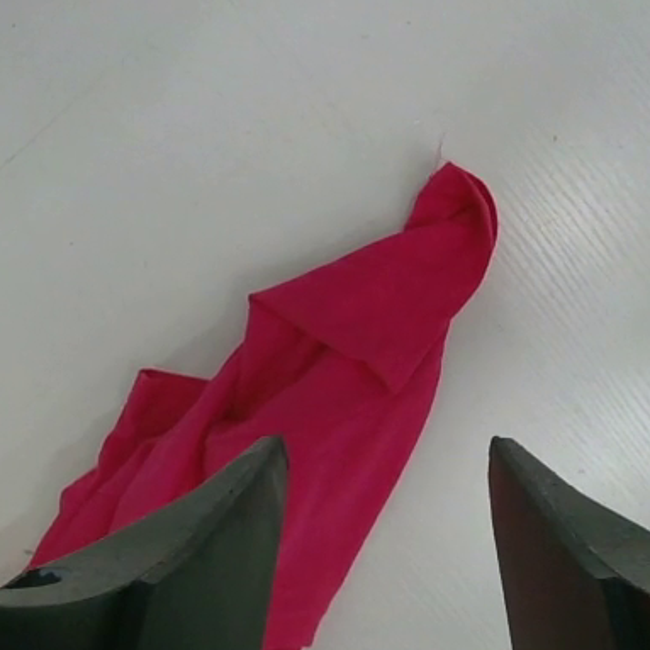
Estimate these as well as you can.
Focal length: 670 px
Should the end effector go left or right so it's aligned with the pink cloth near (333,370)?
left
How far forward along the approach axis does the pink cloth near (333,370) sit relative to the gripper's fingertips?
0.143 m
